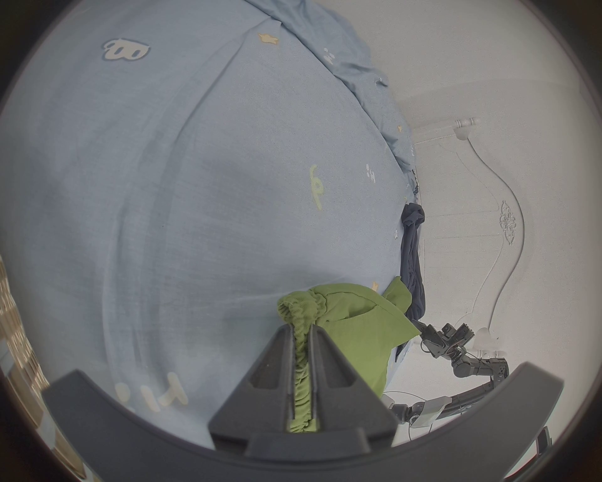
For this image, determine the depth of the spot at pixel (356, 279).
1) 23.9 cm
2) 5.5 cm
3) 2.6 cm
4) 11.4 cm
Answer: 1) 23.9 cm
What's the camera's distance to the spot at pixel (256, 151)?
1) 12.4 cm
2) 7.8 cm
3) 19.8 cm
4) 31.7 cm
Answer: 1) 12.4 cm
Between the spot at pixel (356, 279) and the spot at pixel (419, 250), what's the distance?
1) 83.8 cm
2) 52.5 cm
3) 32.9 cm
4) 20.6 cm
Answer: 1) 83.8 cm
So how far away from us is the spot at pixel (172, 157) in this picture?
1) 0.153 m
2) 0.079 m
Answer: 2) 0.079 m
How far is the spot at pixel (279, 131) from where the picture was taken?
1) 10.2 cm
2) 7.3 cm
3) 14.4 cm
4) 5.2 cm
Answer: 3) 14.4 cm
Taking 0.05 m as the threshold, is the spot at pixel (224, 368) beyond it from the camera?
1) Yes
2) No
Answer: 1) Yes
